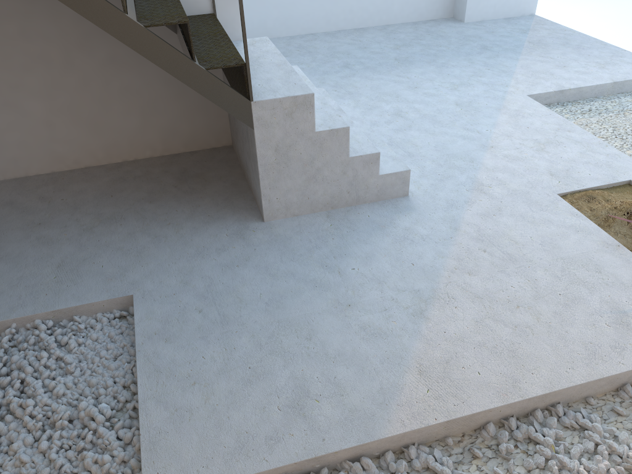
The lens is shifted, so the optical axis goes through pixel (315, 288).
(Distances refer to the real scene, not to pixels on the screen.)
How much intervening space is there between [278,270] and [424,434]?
1192mm

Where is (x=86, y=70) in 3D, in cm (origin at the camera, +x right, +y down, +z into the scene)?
(-149, -141, 354)

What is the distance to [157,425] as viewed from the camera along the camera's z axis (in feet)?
7.04

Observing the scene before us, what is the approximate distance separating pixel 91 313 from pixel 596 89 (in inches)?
182

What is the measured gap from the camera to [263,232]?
10.5 ft

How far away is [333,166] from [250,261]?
0.75 m

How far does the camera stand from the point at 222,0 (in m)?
3.51

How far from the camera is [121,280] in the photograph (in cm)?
287

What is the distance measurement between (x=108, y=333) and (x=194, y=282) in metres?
0.49

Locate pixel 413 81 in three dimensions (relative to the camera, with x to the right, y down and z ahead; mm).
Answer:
(902, -1917, 5054)

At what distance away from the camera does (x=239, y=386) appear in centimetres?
229

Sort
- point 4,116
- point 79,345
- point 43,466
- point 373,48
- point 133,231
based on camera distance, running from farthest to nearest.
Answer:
point 373,48
point 4,116
point 133,231
point 79,345
point 43,466

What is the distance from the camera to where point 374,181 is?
3316 mm

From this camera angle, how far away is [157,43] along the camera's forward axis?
2518 mm

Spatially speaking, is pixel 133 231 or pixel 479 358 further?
pixel 133 231

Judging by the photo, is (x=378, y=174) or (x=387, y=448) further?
(x=378, y=174)

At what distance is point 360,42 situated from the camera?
608 cm

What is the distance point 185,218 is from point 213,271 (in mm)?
590

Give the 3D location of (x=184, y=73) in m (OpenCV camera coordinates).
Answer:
(-0.63, -1.04, 2.63)

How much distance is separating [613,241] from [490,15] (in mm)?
4748

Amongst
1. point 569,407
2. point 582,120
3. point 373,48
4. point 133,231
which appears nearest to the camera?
point 569,407

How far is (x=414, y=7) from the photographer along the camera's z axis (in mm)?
6586
